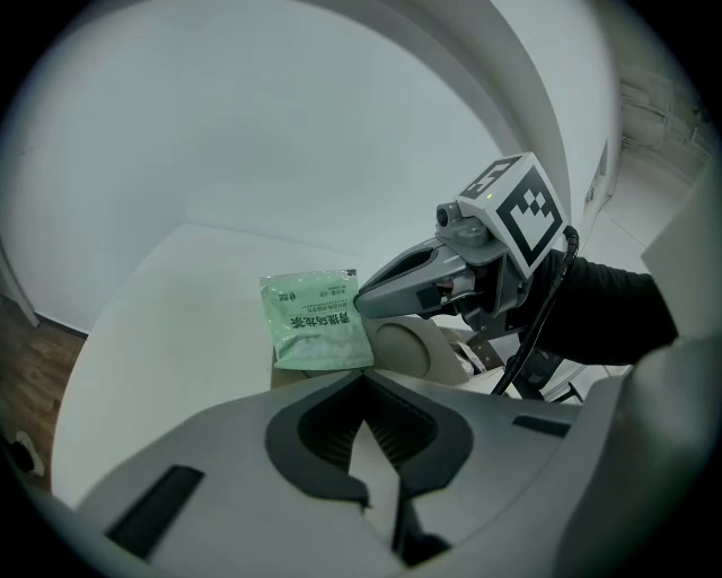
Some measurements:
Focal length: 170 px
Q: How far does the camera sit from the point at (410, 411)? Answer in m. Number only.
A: 0.06
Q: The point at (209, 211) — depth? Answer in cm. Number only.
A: 31
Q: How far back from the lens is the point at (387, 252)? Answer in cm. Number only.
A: 55
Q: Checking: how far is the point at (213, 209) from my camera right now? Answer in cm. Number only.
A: 31
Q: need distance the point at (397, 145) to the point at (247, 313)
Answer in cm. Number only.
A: 49
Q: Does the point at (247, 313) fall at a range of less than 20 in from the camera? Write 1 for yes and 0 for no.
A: 1
